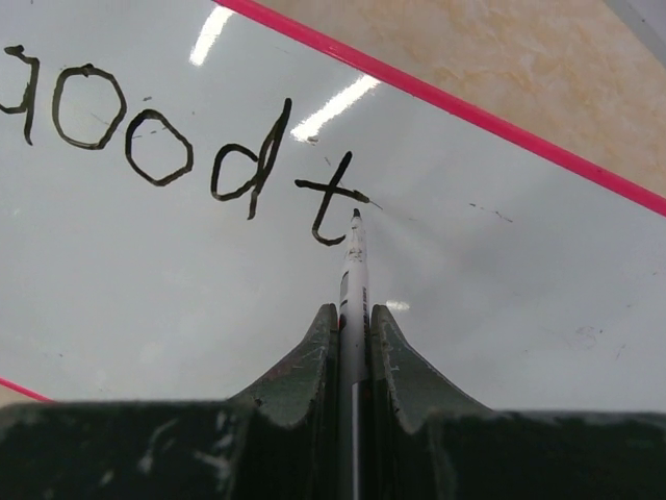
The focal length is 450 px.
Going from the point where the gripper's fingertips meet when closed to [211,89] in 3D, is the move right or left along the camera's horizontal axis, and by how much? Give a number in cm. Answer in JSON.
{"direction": "left", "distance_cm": 6.0}

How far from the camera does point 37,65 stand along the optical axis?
20.7 cm

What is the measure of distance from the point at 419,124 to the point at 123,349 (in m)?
0.23

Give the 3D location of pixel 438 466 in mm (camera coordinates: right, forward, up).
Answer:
(7, 31, -15)

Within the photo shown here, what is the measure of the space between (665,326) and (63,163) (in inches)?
11.81

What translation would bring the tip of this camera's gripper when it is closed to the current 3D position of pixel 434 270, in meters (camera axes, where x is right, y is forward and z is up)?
(0.039, 0.062, 0.012)

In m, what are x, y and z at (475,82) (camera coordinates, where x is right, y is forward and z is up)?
(0.131, 0.404, 0.154)

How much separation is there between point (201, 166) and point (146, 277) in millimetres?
82

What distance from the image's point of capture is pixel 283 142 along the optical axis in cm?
19.8

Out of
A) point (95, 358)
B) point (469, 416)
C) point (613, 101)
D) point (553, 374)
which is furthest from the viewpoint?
point (613, 101)

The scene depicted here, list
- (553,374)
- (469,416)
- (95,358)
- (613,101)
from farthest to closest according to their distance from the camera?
(613,101)
(95,358)
(553,374)
(469,416)

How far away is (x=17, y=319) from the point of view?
306 millimetres

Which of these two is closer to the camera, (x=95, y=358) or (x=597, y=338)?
(x=597, y=338)

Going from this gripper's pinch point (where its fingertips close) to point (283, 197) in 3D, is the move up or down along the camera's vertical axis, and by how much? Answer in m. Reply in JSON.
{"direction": "up", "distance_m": 0.046}

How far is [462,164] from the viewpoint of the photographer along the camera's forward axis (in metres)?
0.19

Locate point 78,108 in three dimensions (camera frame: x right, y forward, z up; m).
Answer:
(-0.115, 0.214, 0.064)

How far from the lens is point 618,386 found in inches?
8.21

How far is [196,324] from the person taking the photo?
0.866 feet

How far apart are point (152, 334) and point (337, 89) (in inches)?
7.33

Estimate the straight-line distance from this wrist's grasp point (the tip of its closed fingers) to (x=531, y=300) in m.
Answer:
0.10

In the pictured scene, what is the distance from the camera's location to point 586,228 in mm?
189

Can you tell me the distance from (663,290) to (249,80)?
20.5 centimetres

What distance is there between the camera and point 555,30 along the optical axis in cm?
40.9

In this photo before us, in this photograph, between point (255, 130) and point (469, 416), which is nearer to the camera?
point (469, 416)

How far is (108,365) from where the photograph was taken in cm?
30.5

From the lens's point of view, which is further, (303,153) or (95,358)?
(95,358)

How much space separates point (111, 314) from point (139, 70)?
15.0 cm
